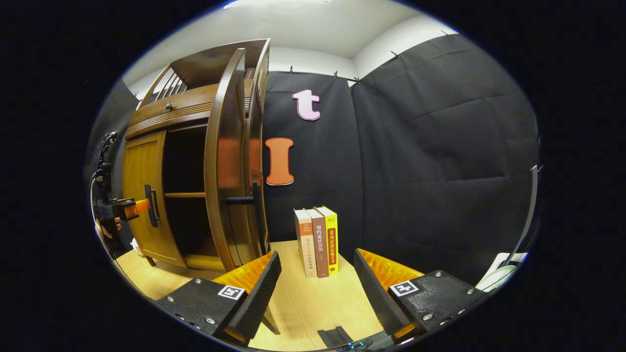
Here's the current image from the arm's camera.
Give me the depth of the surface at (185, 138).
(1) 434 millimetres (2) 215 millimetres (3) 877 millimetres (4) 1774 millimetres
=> 1
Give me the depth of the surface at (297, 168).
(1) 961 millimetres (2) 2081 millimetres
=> 1
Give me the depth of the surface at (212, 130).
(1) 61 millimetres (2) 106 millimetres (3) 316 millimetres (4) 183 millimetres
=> 2
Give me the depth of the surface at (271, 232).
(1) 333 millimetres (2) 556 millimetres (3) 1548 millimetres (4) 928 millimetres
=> 4
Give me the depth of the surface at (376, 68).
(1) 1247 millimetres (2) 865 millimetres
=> 2
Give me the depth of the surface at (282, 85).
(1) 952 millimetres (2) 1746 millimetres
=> 1
